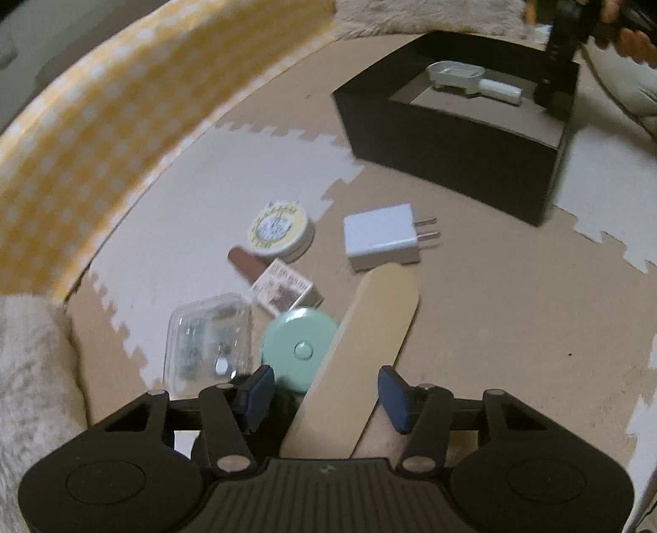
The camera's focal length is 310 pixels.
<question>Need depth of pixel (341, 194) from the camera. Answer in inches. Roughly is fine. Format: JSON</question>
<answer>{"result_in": 10}</answer>
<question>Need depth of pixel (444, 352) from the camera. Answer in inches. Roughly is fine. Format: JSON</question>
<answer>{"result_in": 7}</answer>
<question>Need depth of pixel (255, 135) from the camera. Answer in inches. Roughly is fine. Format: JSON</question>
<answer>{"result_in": 15}</answer>
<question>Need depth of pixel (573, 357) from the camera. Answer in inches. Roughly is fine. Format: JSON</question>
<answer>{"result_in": 5}</answer>
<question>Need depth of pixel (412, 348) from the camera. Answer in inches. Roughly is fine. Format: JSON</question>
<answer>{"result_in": 7}</answer>
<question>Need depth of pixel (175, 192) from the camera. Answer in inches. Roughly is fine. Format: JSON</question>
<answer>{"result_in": 14}</answer>
